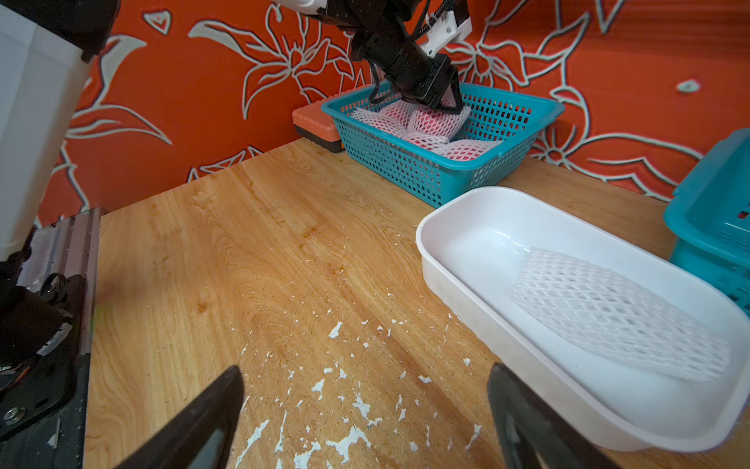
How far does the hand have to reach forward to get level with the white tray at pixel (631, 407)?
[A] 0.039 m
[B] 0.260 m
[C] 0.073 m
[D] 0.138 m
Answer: [C]
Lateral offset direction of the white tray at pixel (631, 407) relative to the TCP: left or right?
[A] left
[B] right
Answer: [B]
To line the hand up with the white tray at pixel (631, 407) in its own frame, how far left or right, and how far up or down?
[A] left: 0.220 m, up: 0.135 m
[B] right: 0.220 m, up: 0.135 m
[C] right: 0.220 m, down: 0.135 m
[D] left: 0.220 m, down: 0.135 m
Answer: [C]
